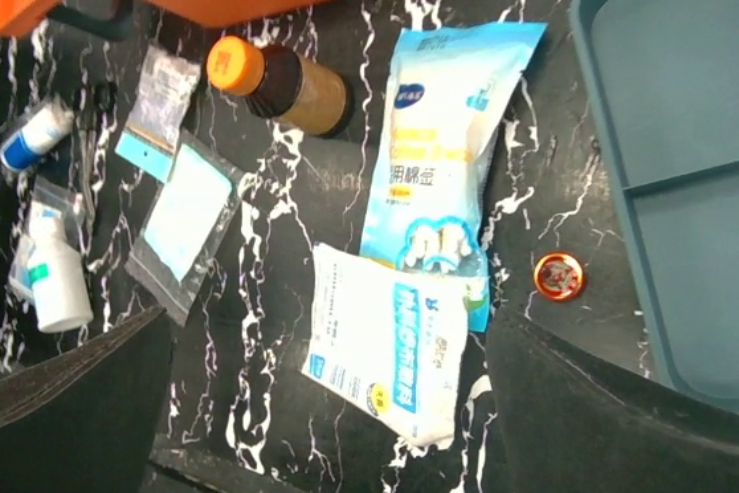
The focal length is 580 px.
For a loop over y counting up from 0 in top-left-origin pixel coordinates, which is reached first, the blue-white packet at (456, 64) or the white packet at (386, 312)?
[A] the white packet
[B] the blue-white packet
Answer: B
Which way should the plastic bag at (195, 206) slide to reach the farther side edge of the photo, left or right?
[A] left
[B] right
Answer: B
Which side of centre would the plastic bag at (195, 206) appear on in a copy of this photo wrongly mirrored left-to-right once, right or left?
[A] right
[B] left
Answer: A
